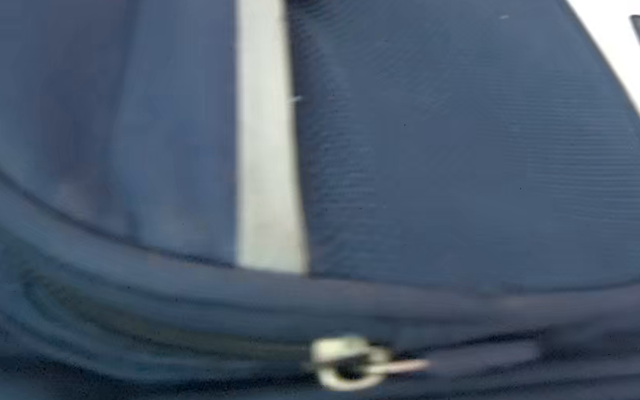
Question: How far from the camera would you say the point at (199, 1) is? Reply in plain English.
Answer: It's 4.4 inches away.

Question: Let me know the depth of the point at (340, 1). Reply in plain English.
Answer: It's roughly 4.9 inches from the lens.

Question: From where the camera is, is the point at (308, 228) the more distant one compared to the point at (523, 57)?
Answer: no

Question: Range to the point at (296, 381)? Reply in plain English.
Answer: Around 3.9 inches.

Question: What's the camera's distance to the point at (97, 42)? Reply in plain English.
Answer: It's roughly 4.2 inches from the lens.

Question: How far is it from the point at (308, 228) over to the point at (340, 1)? Reply in plain English.
Answer: Roughly 2.3 inches.

Question: If I'm looking through this camera, how far away is the point at (373, 252)? Reply in plain English.
Answer: That's 3.6 inches.

